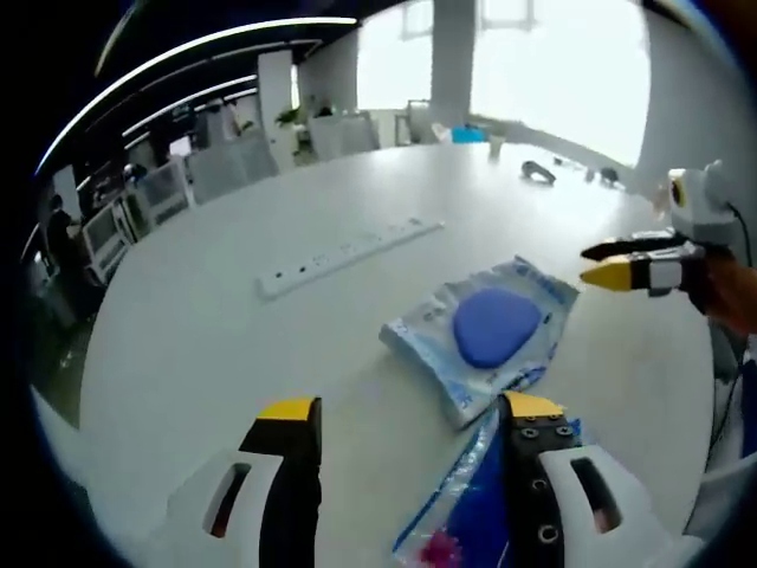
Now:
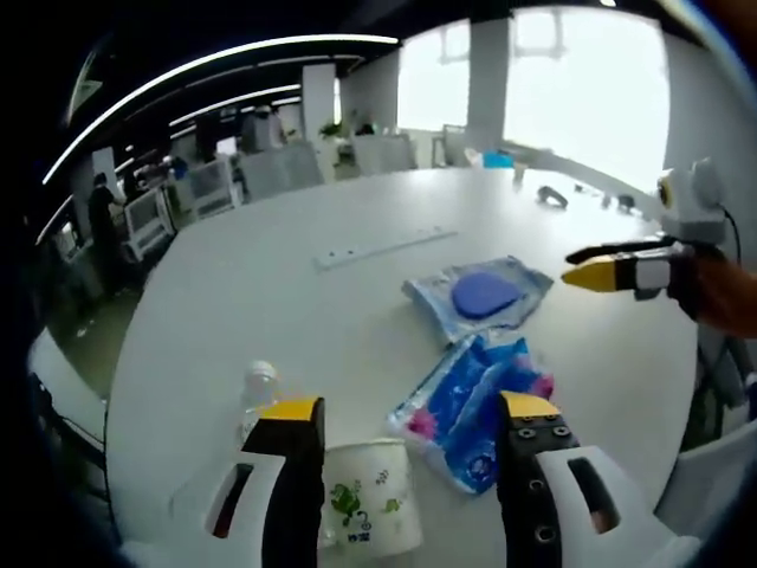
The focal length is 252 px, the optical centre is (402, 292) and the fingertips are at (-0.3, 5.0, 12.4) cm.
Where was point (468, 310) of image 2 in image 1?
[479, 356]
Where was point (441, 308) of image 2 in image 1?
[441, 359]
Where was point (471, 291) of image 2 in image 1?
[478, 323]
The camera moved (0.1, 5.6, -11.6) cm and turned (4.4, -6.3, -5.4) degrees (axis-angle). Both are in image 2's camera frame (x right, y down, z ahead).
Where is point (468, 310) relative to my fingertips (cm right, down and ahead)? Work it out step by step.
Match in image 1: (479, 356)
Lens distortion: small
Corrected for the turn = (479, 356) rotated by (-4.4, 6.3, 5.4) degrees = (505, 389)
Disparity in y = 389 - 310 = 79 px
Pixels from centre = 389 - 292 = 97 px
Depth = (focal length * move down - pixels from centre * move ahead) / disparity = (252 * 5.6 - 97 * (-11.6)) / 79 = (1411.2 - (-1125.2)) / 79 = 2536.4 / 79 = 32.1 cm
Right of the camera ≈ 8.7 cm
Down from the camera ≈ 2.4 cm
Offset = (right, down, depth) - fingertips = (8.7, 2.4, 32.1) - (-0.3, 5.0, 12.4) = (9.0, -2.6, 19.7) cm
Would closing now pinch that exact spot? no
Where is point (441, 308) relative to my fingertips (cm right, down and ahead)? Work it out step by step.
Match in image 1: (441, 359)
Lens distortion: small
Corrected for the turn = (441, 359) rotated by (-4.4, 6.3, 5.4) degrees = (463, 387)
Disparity in y = 387 - 308 = 79 px
Pixels from centre = 387 - 292 = 95 px
Depth = (focal length * move down - pixels from centre * move ahead) / disparity = (252 * 5.6 - 95 * (-11.6)) / 79 = (1411.2 - (-1102)) / 79 = 2513.2 / 79 = 31.8 cm
Right of the camera = (x - centre x) * depth / focal length = (441 - 402) * 31.8 / 252 = 4.9 cm
Down from the camera = (y - centre y) * depth / focal length = (308 - 292) * 31.8 / 252 = 2.0 cm
Offset = (right, down, depth) - fingertips = (4.9, 2.0, 31.8) - (-0.3, 5.0, 12.4) = (5.2, -3.0, 19.4) cm
Would closing now pinch that exact spot? no
